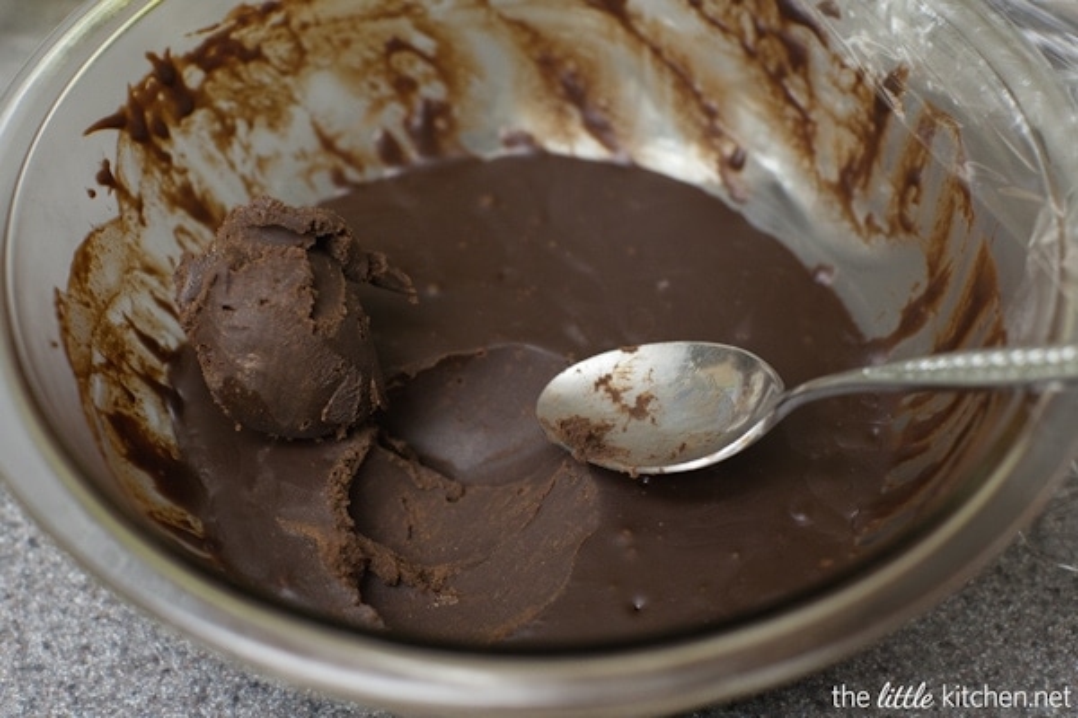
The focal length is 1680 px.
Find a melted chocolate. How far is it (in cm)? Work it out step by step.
Location: (487, 440)
Edges: (180, 478), (865, 359)
Size in pixels = sqrt((865 - 180)^2 + (478 - 359)^2) = 695 px
Physical size: about 14.5 cm
Depth = focal length * physical size / size in pixels = 1680 * 14.5 / 695 = 35.1 cm
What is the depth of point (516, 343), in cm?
36.9
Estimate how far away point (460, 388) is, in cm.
36.5
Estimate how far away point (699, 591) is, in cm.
32.0
